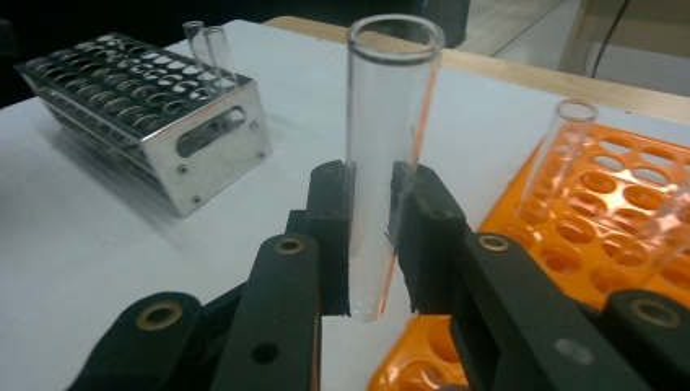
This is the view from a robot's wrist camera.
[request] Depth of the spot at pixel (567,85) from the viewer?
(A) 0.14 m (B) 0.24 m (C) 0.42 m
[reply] (C) 0.42 m
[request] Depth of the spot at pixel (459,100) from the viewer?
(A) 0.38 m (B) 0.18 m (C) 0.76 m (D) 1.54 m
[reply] (A) 0.38 m
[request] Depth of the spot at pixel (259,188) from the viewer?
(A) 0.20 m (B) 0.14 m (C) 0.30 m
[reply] (C) 0.30 m
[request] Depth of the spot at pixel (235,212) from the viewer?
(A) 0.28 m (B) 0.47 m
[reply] (A) 0.28 m
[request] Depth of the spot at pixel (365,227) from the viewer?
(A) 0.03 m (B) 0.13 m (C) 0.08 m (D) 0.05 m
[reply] (C) 0.08 m
